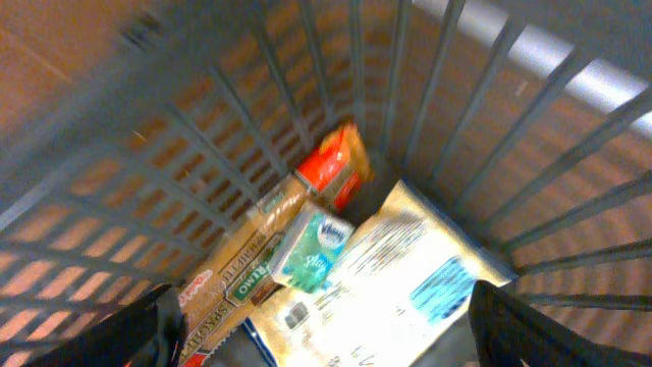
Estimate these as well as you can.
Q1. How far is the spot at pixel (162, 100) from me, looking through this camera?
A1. 18.7 centimetres from the camera.

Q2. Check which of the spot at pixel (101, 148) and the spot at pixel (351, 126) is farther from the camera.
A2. The spot at pixel (351, 126) is the farther one.

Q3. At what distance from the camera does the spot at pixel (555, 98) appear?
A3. 18.2 centimetres or so.

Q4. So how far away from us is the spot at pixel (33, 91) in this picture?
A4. 14.2 centimetres from the camera.

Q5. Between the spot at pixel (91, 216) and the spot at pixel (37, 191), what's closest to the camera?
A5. The closer one is the spot at pixel (37, 191).

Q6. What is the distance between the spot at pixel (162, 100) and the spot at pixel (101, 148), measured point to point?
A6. About 4.1 centimetres.

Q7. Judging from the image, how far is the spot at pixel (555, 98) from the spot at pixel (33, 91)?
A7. Straight line: 25.8 centimetres.

